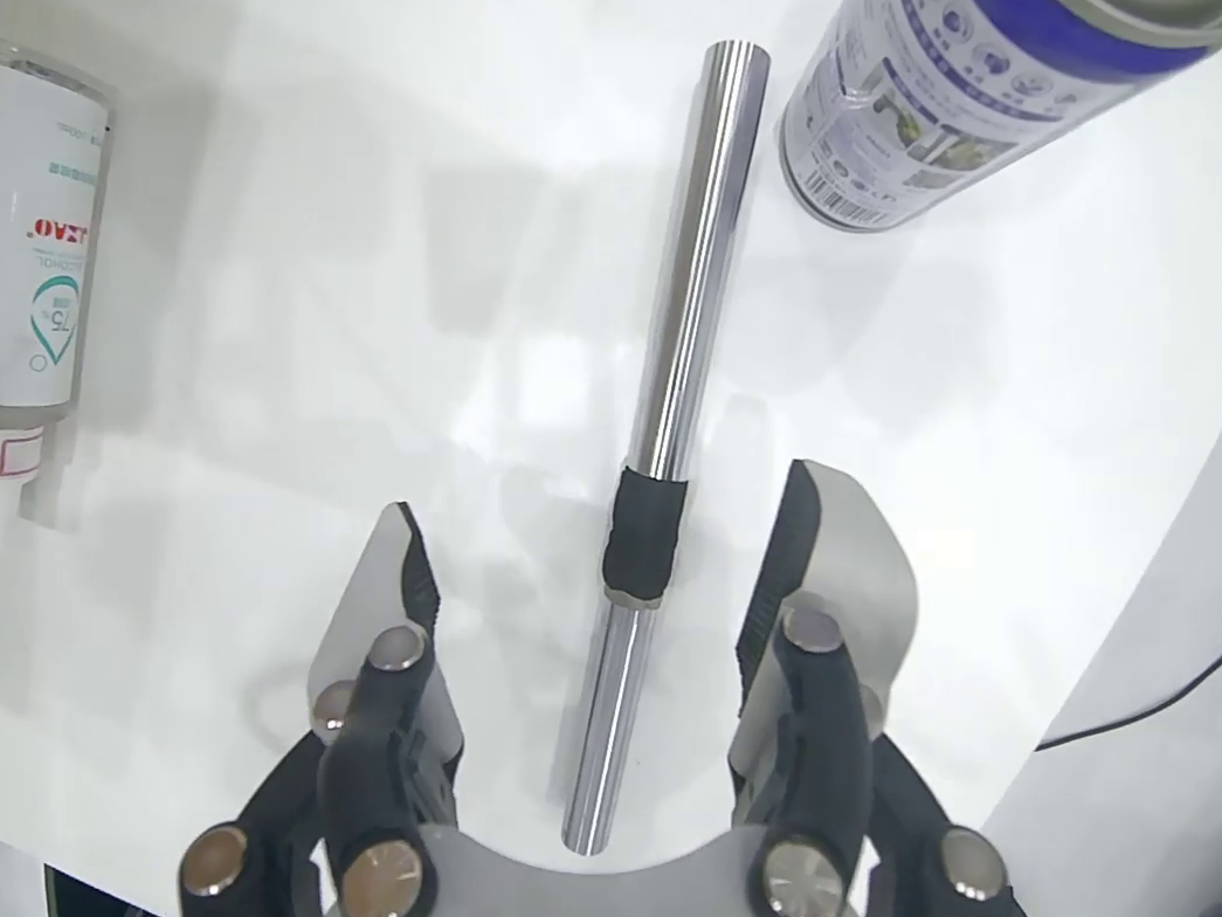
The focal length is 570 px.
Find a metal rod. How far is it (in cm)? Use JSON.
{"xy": [695, 290], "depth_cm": 13.9}
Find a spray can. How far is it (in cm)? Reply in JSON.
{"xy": [1010, 46], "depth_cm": 6.2}
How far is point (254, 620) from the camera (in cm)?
18.3
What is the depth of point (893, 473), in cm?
16.0
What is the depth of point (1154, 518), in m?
0.159
